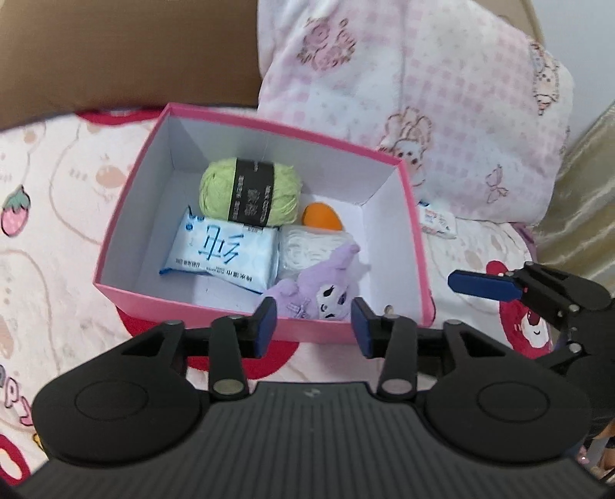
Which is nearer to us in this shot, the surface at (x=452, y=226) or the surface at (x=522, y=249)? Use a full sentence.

Of the surface at (x=452, y=226) and the surface at (x=522, y=249), the camera is closer to the surface at (x=452, y=226).

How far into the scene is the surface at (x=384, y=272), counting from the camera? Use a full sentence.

From the lens, the surface at (x=384, y=272) is about 13.2 in away.

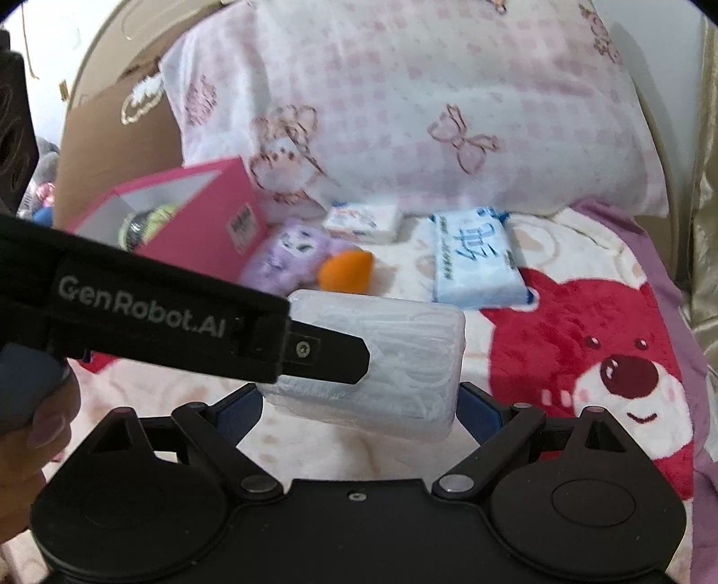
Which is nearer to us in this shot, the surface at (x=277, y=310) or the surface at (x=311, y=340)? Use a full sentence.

Of the surface at (x=277, y=310) and the surface at (x=311, y=340), the camera is closer to the surface at (x=277, y=310).

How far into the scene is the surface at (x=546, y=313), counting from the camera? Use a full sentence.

From the lens, the surface at (x=546, y=313) is about 9.3 in away.

